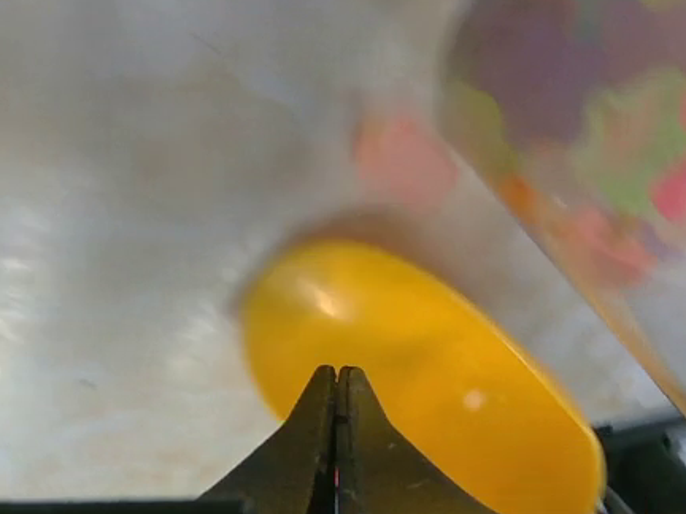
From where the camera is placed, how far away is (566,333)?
10.61 inches

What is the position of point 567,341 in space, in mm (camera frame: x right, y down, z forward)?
(91, 34, 276)

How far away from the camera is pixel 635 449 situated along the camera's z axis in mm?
478

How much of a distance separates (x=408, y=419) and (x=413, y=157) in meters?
0.081

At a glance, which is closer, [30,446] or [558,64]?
[558,64]

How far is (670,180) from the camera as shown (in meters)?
0.106

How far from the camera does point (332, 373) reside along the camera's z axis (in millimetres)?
139

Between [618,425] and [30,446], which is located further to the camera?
[618,425]

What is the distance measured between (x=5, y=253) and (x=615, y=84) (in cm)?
10.1

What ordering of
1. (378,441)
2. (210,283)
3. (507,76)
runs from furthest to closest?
(210,283), (507,76), (378,441)

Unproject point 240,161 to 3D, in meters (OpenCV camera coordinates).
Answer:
(-0.018, -0.017, 0.123)

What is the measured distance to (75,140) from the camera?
104 mm

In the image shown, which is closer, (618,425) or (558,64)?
(558,64)

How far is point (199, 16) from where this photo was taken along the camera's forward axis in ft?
0.325

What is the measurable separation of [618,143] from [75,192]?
3.39 inches

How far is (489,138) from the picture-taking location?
127mm

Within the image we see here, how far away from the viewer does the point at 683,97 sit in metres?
0.103

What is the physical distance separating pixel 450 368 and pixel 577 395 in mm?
183

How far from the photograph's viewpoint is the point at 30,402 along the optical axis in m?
0.143

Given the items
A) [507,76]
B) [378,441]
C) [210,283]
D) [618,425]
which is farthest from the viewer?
[618,425]

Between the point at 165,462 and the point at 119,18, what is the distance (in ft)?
0.441

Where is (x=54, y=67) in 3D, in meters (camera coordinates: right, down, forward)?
(-0.039, -0.026, 0.094)

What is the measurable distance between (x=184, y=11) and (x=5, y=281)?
2.20 inches
